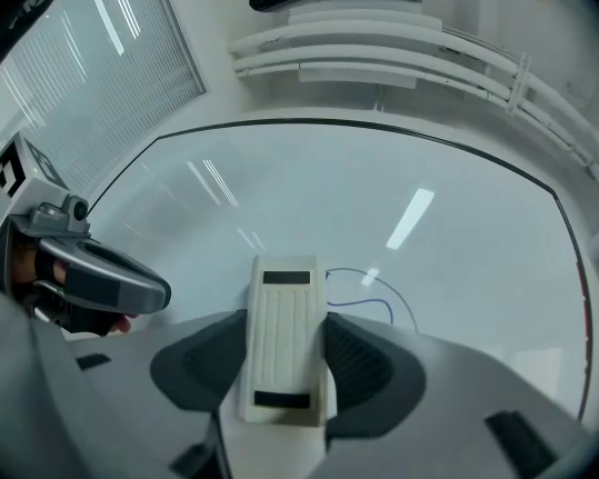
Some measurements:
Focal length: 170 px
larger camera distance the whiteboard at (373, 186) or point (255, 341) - the whiteboard at (373, 186)
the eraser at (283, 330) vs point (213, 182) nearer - the eraser at (283, 330)
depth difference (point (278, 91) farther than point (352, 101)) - 330 millimeters
